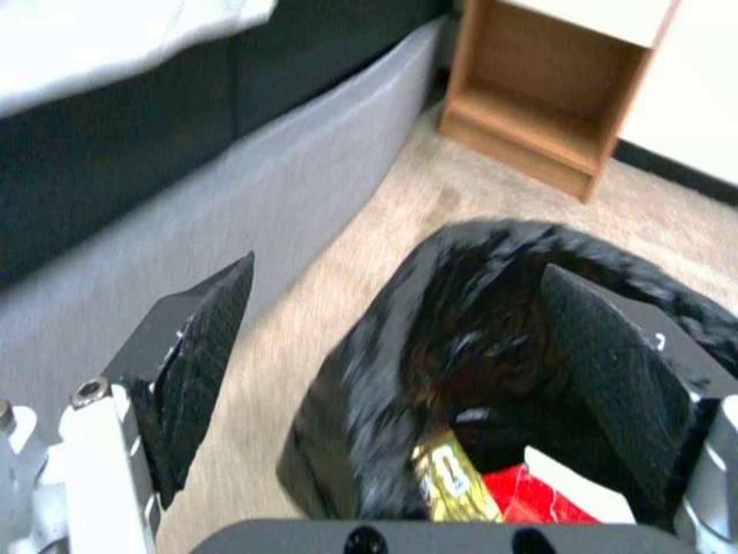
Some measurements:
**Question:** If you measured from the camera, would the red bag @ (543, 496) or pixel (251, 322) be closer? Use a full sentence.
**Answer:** Depth-wise, of the red bag @ (543, 496) and pixel (251, 322), the nearer is the red bag @ (543, 496).

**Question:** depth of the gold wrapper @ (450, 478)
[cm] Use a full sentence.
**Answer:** The distance between the lens and the gold wrapper @ (450, 478) is 29.8 centimetres.

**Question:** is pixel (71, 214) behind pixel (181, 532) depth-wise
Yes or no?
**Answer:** no

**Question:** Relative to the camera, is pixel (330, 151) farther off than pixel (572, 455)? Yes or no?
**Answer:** yes

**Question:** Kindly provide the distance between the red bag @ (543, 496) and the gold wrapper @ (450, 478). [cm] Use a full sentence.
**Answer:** Between the red bag @ (543, 496) and the gold wrapper @ (450, 478), the distance is 7.0 centimetres.

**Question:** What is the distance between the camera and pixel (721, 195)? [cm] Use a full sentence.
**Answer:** Looking through the camera, pixel (721, 195) is about 105.3 centimetres away.

